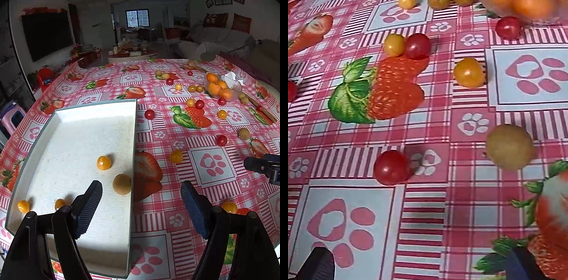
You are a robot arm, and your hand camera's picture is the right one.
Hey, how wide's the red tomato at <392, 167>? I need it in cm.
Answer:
Looks like 2.1 centimetres.
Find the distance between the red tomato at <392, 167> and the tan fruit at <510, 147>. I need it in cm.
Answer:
Approximately 6.5 centimetres.
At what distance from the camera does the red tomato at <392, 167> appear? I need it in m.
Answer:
It's 0.162 metres away.
